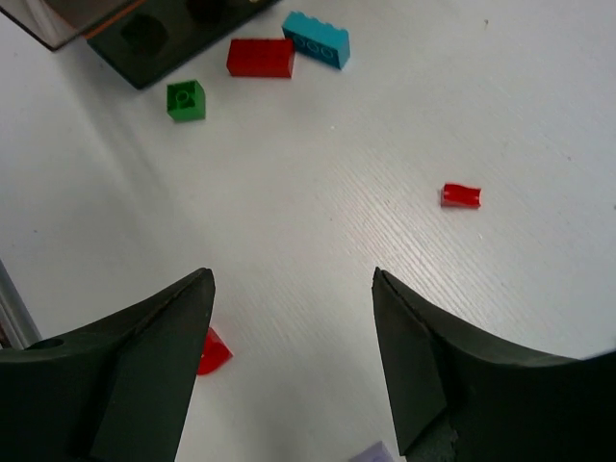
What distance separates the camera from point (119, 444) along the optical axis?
78 mm

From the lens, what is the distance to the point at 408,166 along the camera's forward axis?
1.125ft

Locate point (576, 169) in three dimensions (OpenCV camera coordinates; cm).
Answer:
(22.9, -5.7, 31.9)

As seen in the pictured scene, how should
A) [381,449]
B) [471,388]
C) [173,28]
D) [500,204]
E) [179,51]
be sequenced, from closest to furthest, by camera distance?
[471,388], [381,449], [500,204], [173,28], [179,51]

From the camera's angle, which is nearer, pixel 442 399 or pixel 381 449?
pixel 442 399

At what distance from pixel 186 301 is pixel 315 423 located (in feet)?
0.791

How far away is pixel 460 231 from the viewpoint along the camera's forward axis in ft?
1.065

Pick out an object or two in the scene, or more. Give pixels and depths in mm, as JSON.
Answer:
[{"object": "long cyan-blue brick", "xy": [317, 39], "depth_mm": 350}, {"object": "small green square brick", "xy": [185, 101], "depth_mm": 370}, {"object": "red rectangular brick", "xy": [261, 58], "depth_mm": 370}]

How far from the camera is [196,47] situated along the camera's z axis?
1.302 ft

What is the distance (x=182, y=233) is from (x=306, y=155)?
0.142m

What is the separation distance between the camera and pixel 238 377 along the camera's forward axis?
12.99 inches

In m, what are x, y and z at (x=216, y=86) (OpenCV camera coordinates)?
(-0.096, -0.157, 0.392)

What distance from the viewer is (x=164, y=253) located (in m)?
0.364

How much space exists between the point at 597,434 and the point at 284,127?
35.9 centimetres

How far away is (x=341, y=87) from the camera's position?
369 mm

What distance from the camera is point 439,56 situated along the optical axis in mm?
359

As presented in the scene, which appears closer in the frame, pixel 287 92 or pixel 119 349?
pixel 119 349

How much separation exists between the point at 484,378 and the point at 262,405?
299 mm
